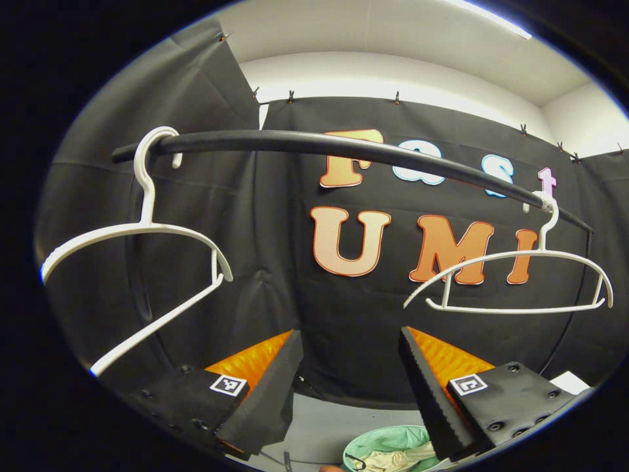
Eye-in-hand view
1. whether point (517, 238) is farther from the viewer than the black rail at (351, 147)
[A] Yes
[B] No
[A]
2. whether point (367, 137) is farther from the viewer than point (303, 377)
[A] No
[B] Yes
[A]
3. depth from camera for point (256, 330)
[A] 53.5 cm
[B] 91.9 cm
[B]
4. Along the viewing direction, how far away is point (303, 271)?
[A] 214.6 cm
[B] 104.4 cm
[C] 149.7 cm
[B]
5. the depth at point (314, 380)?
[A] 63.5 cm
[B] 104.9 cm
[B]
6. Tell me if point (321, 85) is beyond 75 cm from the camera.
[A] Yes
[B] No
[A]
